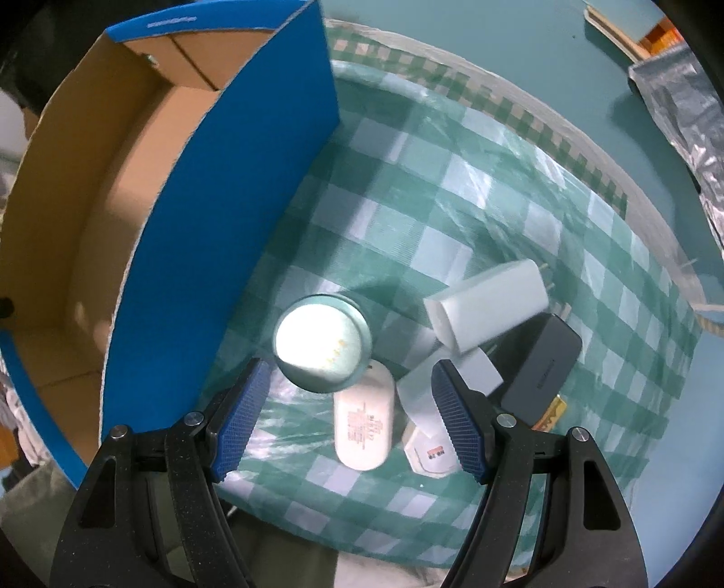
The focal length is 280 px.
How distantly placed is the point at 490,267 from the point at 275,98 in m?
0.158

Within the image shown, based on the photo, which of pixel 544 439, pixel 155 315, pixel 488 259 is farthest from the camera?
pixel 488 259

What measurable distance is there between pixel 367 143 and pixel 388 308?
11.2 cm

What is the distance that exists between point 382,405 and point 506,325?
80mm

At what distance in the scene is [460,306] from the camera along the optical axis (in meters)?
0.122

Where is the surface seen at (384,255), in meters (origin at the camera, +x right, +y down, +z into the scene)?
(0.021, -0.023, 0.172)

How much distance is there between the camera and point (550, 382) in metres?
0.130

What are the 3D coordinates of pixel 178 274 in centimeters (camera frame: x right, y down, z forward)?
(-6.8, -0.7, 9.6)

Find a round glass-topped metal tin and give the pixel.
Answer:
(322, 341)

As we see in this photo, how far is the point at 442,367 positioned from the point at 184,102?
28.9 centimetres

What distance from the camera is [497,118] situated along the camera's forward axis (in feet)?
1.527

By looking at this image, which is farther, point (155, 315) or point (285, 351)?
point (285, 351)

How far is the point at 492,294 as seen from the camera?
0.121 m

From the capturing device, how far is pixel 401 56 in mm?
469

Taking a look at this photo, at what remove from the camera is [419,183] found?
0.170m

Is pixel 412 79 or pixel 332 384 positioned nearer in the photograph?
pixel 332 384

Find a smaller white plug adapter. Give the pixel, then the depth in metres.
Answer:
(428, 448), 0.151 metres

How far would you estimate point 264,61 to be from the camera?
0.234 ft

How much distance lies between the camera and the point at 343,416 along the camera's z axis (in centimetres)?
15.0
